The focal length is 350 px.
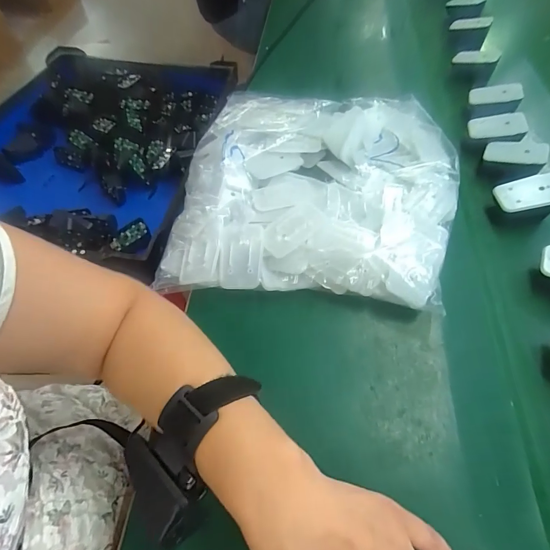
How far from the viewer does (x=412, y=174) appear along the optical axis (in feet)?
1.297

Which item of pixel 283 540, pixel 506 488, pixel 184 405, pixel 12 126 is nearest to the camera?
pixel 283 540

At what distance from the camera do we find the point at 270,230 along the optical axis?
0.366 m

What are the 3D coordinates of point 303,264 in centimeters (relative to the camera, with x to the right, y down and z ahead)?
(2.8, -1.1, 34.4)

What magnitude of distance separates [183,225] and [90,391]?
23.2cm

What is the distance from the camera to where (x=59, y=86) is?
0.770m

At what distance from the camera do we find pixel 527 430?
28.9cm

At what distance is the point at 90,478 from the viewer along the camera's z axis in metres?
0.324

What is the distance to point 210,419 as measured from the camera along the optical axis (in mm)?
217

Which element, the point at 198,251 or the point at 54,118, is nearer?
the point at 198,251

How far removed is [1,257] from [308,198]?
0.914ft

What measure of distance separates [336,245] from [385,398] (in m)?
0.144

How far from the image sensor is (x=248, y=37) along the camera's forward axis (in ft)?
3.552

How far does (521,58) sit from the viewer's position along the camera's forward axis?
52.41 inches

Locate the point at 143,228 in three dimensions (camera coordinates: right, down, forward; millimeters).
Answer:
(-217, -76, 585)

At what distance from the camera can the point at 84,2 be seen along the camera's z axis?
1938 millimetres

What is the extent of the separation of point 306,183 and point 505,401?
0.292 meters

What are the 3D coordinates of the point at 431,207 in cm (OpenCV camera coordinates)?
(16.7, -7.2, 37.3)

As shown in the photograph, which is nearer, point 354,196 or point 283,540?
point 283,540

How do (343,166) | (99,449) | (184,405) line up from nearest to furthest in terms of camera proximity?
(184,405) → (99,449) → (343,166)

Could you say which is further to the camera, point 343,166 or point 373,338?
point 343,166

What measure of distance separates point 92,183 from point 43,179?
9.8 cm

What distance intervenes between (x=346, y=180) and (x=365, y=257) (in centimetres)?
10.7
